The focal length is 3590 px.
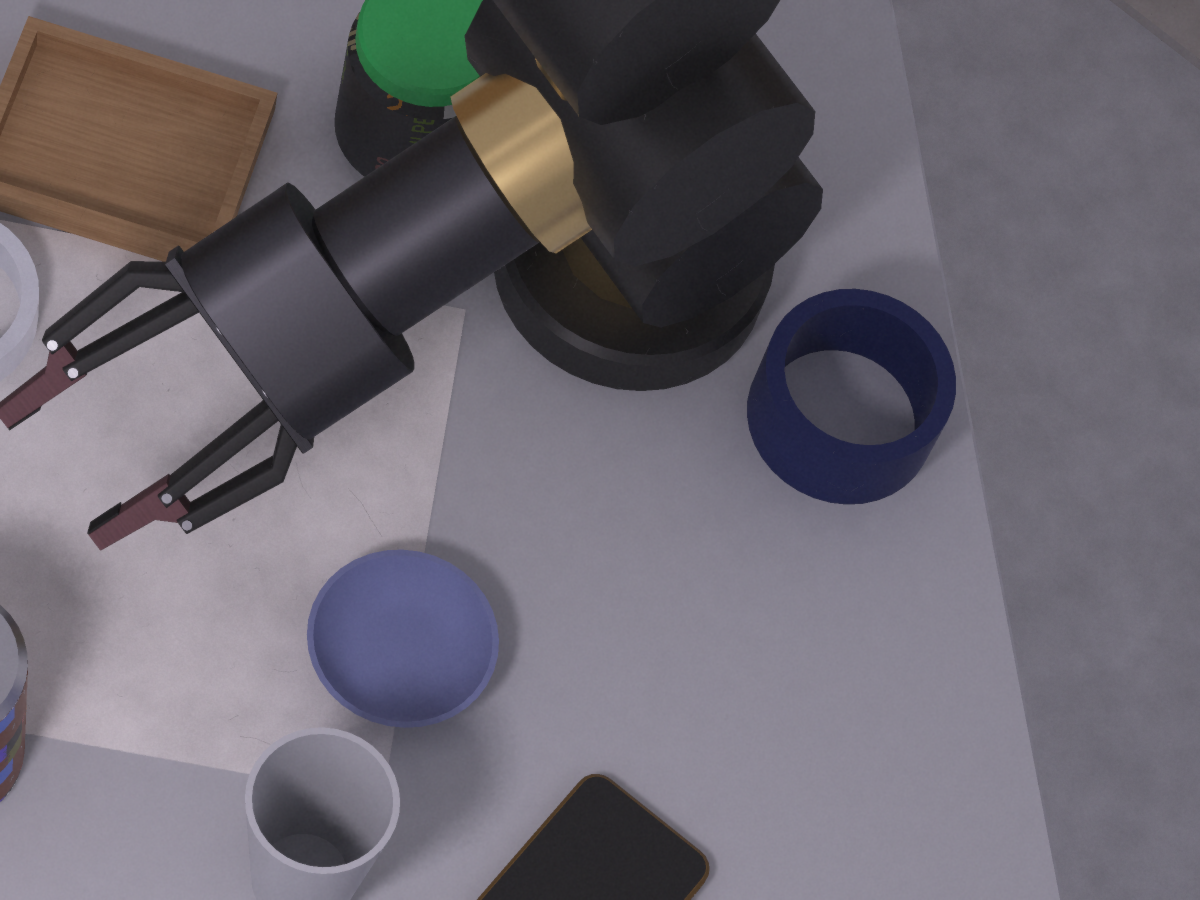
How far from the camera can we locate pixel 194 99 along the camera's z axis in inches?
70.79

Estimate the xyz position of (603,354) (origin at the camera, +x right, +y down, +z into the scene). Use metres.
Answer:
(0.002, -0.046, 1.739)

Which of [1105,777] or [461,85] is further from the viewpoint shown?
[1105,777]

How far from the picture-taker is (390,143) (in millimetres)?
1754

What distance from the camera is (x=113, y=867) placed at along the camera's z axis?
162.2 centimetres

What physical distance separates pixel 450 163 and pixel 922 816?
406 mm

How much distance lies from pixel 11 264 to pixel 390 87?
0.661 feet

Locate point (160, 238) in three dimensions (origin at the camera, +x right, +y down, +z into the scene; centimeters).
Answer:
(-21.4, -10.3, 174.6)

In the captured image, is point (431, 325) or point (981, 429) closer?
point (431, 325)

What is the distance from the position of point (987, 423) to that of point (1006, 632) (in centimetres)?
92.9

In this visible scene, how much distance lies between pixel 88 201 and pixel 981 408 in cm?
105.4

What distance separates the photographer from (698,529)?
1.742 metres

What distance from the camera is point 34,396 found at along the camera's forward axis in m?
1.554

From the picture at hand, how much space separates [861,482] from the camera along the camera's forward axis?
173.9 cm

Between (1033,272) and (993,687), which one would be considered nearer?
(993,687)

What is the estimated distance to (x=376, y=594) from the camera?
169.2 cm

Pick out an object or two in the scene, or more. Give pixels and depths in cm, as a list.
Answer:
- tray (124, 141): 178.1 cm

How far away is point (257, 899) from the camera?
162.1cm
